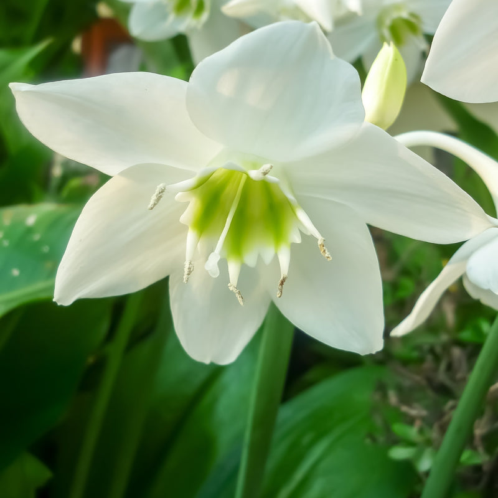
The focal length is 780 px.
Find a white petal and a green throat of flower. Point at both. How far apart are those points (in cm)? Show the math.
White petal: at (115, 121), depth: about 12.6 cm
Green throat of flower: at (239, 220), depth: about 14.5 cm
Gap across the image: about 2.5 cm
Depth gap = 14.5 - 12.6 = 1.9 cm
Total distance = sqrt(gap across the image^2 + depth gap^2) = sqrt(2.5^2 + 1.9^2) = 3.1 cm
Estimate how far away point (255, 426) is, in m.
0.16
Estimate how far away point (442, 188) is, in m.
0.12
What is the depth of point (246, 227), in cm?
14.5
